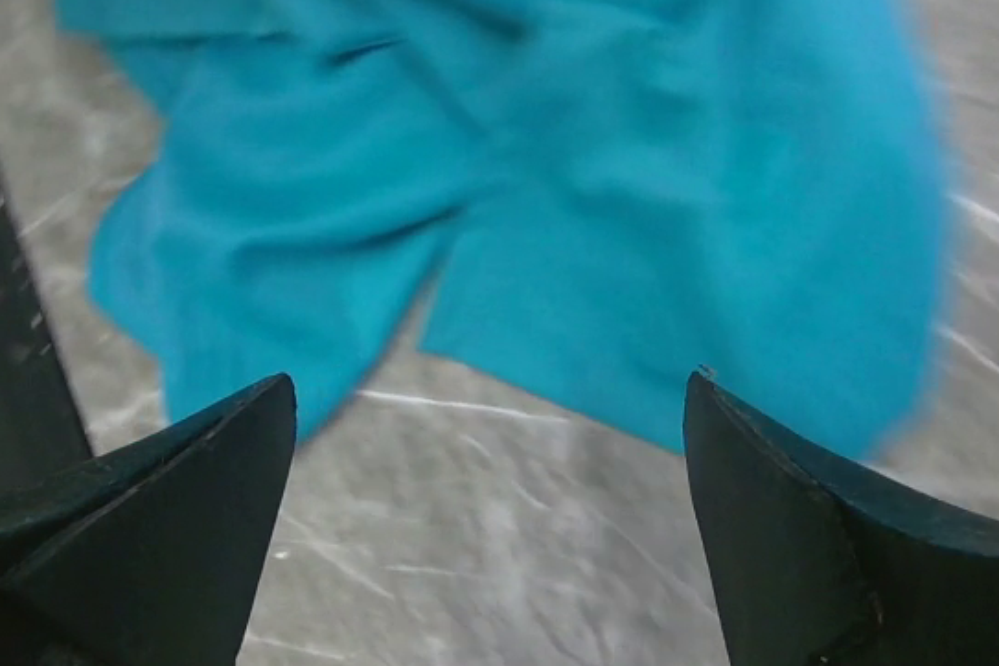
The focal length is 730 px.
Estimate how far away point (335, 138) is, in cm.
26.3
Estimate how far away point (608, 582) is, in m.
0.30
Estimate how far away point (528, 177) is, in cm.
25.4
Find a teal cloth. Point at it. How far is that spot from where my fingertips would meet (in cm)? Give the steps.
Where the fingertips would meet: at (485, 395), depth ≈ 14.9 cm
Teal cloth: at (613, 105), depth ≈ 22.3 cm
Forward = object depth - fingertip depth = 22.3 - 14.9 = 7.4 cm
Right of the fingertips ≈ 3.7 cm
Down from the fingertips ≈ -8.0 cm
Total distance = √(forward² + right² + down²) = √(7.4² + 3.7² + (-8.0)²) = 11.5 cm
